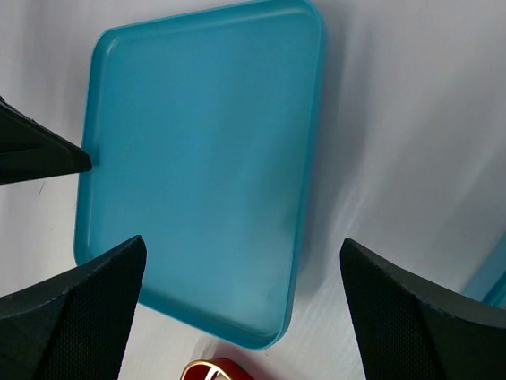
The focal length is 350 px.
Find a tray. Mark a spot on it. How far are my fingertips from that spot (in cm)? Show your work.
Where the fingertips would meet: at (242, 244), depth ≈ 14.9 cm
Tray: at (202, 107), depth ≈ 23.0 cm
Ahead = object depth − fingertip depth = 23.0 − 14.9 = 8.1 cm
Right of the fingertips ≈ -2.7 cm
Down from the fingertips ≈ -8.0 cm
Straight-line distance = √(ahead² + right² + down²) = √(8.1² + (-2.7)² + (-8.0)²) = 11.7 cm
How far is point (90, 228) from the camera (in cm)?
27.4
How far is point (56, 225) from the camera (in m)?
0.367
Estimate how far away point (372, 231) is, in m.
0.186
